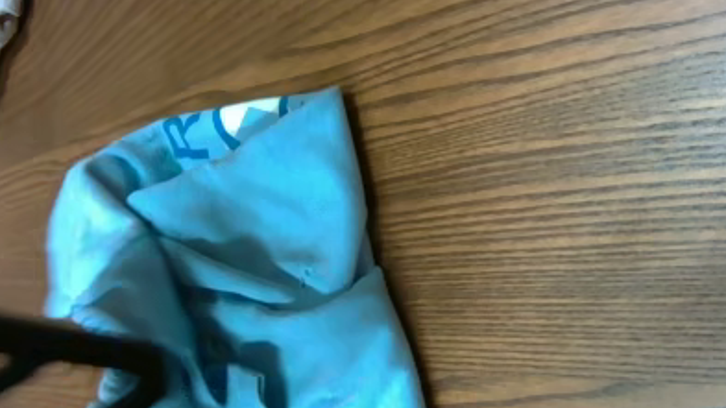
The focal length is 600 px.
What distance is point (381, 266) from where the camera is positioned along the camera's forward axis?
0.277 m

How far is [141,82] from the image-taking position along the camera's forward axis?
1.265ft

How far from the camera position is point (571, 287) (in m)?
0.219

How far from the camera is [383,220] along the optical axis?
274 mm

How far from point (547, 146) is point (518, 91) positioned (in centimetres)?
2.4

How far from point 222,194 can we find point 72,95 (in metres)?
0.215

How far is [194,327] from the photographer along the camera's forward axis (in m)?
0.299

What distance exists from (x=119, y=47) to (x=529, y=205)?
0.292 metres

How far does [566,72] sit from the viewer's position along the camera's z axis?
0.214 metres

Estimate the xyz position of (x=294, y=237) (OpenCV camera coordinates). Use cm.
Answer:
(-3.0, 1.5, 27.3)

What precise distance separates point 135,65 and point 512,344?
11.30 inches

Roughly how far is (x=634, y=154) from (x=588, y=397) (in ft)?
0.307

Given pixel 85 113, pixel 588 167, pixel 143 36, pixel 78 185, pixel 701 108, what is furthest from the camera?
pixel 85 113

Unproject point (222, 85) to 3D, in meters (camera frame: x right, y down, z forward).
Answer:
(-0.075, -0.064, 0.336)

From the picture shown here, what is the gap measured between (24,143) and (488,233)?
414mm

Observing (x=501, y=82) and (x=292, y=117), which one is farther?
(x=292, y=117)

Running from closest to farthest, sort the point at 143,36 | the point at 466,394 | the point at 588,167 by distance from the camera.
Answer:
the point at 588,167 → the point at 466,394 → the point at 143,36

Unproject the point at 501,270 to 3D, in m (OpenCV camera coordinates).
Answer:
(0.056, 0.027, 0.238)

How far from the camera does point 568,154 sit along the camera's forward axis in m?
0.216

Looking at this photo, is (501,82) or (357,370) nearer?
(501,82)

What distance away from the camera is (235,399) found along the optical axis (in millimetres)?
282

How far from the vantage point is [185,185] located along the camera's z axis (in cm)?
30.1
